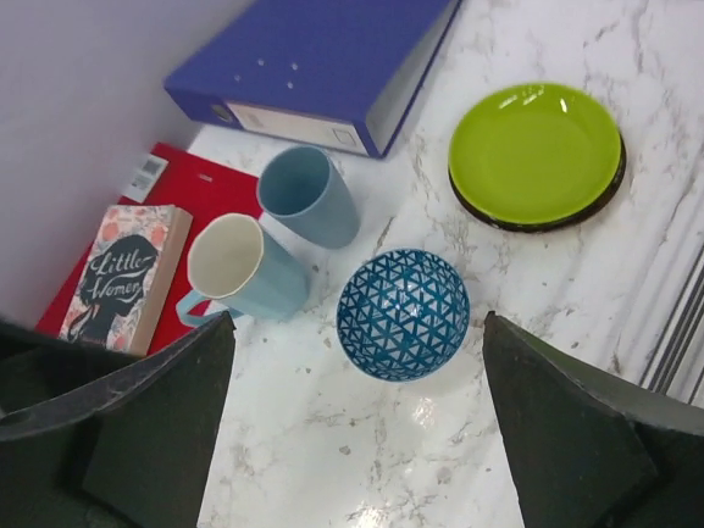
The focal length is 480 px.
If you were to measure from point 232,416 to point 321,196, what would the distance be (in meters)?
0.249

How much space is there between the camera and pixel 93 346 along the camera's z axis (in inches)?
10.86

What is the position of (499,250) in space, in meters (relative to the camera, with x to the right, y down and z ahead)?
(0.142, -0.013, 0.453)

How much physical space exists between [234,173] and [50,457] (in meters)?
0.592

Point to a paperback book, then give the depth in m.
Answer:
[122,273], 0.595 m

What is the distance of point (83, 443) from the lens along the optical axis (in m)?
0.070

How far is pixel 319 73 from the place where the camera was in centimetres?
54.0

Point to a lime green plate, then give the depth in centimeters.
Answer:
[535,151], 44.9 centimeters

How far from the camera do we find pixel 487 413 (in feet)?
1.325

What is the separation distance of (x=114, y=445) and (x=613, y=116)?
51.5 cm

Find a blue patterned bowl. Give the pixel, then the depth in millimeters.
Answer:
(403, 313), 456 millimeters

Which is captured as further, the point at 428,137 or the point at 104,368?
the point at 428,137

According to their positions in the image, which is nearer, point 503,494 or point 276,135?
point 503,494

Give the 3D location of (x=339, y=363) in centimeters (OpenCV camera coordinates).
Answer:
(-1.2, 9.9, 47.2)

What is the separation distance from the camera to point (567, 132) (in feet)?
1.450

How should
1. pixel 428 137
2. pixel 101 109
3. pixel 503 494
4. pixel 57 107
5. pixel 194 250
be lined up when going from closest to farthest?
pixel 503 494
pixel 194 250
pixel 428 137
pixel 57 107
pixel 101 109

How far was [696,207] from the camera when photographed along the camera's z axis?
40.1 cm

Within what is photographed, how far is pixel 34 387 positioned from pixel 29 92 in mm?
445

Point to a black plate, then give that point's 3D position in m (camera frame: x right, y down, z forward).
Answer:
[539, 227], at (0.165, -0.032, 0.413)

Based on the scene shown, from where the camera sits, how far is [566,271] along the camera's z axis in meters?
0.422

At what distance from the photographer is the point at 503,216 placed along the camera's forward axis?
0.425 m
